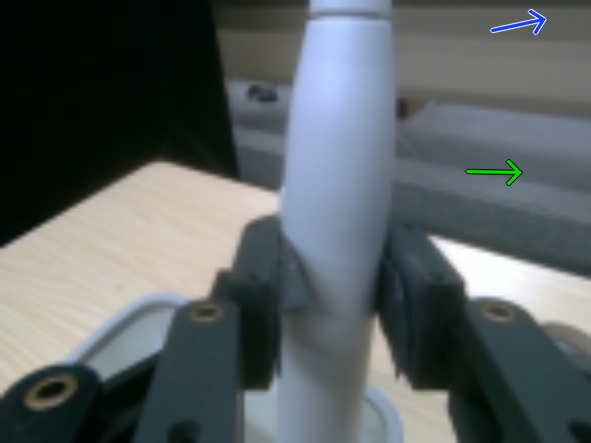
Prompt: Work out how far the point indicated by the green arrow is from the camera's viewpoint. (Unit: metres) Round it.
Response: 1.6 m

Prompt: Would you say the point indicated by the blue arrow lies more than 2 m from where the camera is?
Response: No

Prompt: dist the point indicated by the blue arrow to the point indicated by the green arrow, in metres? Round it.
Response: 0.6 m

